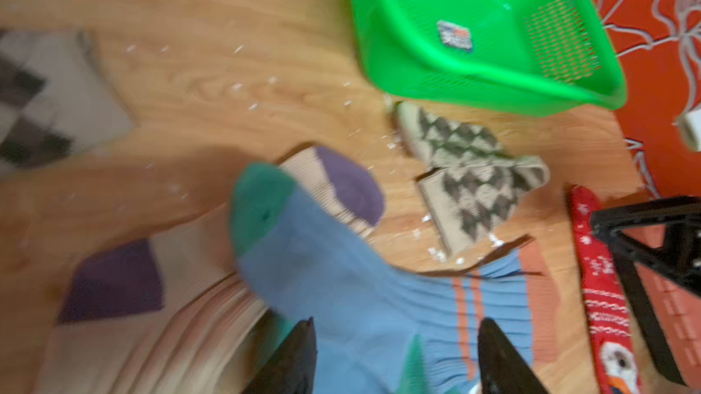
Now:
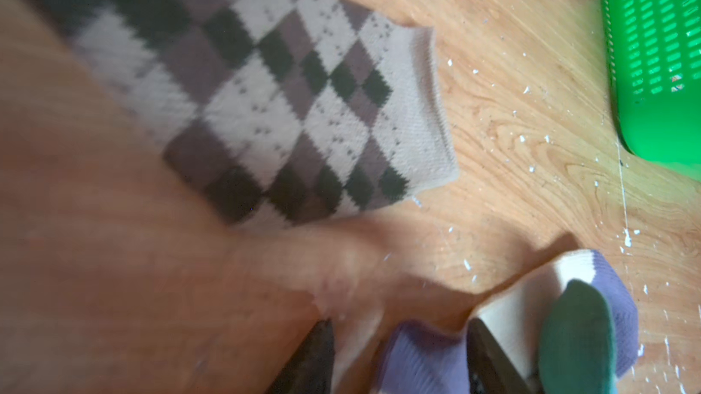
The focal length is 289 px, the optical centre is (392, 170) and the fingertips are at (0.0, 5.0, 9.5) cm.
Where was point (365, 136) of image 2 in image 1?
[14, 116]
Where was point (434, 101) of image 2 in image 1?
[102, 79]
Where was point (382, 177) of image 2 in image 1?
[42, 141]
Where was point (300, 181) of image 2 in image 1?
out of view
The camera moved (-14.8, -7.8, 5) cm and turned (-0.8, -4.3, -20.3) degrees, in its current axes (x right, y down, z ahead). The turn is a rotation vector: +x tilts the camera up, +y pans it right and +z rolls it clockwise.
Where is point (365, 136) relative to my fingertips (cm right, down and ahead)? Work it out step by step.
Same point in image 1: (14, 116)
Lens distortion: small
Corrected for the turn = (14, 116) rotated by (0.8, 4.3, 20.3) degrees = (104, 2)
Parallax in x = 104 − 365 = -261 px
Pixels from centre = 104 − 392 = -288 px
Depth = (focal length × move right − pixels from centre × move ahead) ÷ parallax = (289 × (-14.8) − (-288) × 5) ÷ (-261) = (-4277.2 − (-1440)) ÷ (-261) = -2837.2 ÷ (-261) = 10.9 cm
Right of the camera = (x − centre x) × depth ÷ focal length = (365 − 392) × 10.9 ÷ 289 = -1.0 cm
Down from the camera = (y − centre y) × depth ÷ focal length = (136 − 170) × 10.9 ÷ 289 = -1.3 cm
Offset = (right, down, depth) − fingertips = (-1.0, -1.3, 10.9) − (0.0, 5.0, 9.5) = (-1.0, -6.3, 1.4) cm
Would closing now pinch that exact spot? no
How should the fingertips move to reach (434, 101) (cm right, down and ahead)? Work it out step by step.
Same point in image 1: (102, 79)
Lens distortion: small
Corrected for the turn = (102, 79) rotated by (0.8, 4.3, 20.3) degrees = (187, -6)
Parallax in x = 187 − 434 = -247 px
Pixels from centre = 187 − 392 = -205 px
Depth = (focal length × move right − pixels from centre × move ahead) ÷ parallax = (289 × (-14.8) − (-205) × 5) ÷ (-247) = (-4277.2 − (-1025)) ÷ (-247) = -3252.2 ÷ (-247) = 13.2 cm
Right of the camera ≈ 1.9 cm
Down from the camera ≈ -3.0 cm
Offset = (right, down, depth) − fingertips = (1.9, -3.0, 13.2) − (0.0, 5.0, 9.5) = (1.9, -8.0, 3.7) cm
Would closing now pinch that exact spot? no
